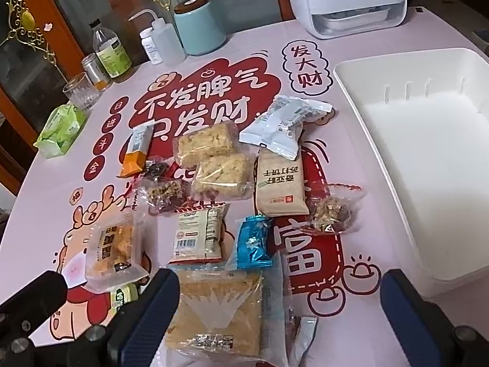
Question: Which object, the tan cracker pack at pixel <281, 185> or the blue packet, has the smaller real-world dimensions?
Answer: blue packet

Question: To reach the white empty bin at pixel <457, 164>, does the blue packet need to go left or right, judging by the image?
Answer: right

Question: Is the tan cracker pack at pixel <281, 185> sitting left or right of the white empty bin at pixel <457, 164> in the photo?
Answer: left

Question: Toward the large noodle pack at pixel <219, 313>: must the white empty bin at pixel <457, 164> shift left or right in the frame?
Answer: left

